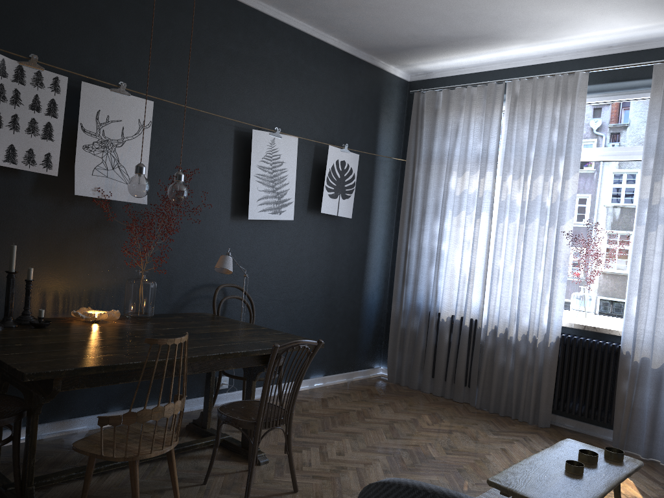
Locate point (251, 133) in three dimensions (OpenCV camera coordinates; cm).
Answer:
(-60, -93, 432)

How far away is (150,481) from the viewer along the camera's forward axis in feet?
9.57

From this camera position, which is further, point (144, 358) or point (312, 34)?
point (312, 34)

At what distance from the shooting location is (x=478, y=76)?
205 inches

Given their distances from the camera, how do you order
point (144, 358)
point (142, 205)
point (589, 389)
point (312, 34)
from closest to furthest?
point (144, 358)
point (142, 205)
point (589, 389)
point (312, 34)

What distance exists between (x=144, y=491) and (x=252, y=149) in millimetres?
2419

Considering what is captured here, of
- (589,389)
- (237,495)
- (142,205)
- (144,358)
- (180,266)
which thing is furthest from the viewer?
(589,389)

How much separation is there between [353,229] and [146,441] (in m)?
3.18

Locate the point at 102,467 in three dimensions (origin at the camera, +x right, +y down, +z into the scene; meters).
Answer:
(-1.16, 1.05, 2.90)

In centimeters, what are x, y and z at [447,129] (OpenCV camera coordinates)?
(105, -117, 524)

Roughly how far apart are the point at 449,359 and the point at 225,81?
117 inches

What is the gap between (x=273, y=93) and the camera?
4.44 meters

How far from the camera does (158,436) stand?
2530 millimetres

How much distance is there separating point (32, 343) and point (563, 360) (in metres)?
3.72

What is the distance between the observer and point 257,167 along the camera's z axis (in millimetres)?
4264

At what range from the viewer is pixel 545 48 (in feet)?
15.2

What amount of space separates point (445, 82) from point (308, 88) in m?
1.49

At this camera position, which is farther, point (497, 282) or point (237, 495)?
point (497, 282)

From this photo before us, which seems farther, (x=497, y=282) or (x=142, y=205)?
(x=497, y=282)

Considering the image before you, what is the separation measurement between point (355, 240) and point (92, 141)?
261cm

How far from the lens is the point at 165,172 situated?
3807mm

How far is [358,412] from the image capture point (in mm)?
4436

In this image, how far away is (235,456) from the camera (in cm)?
334
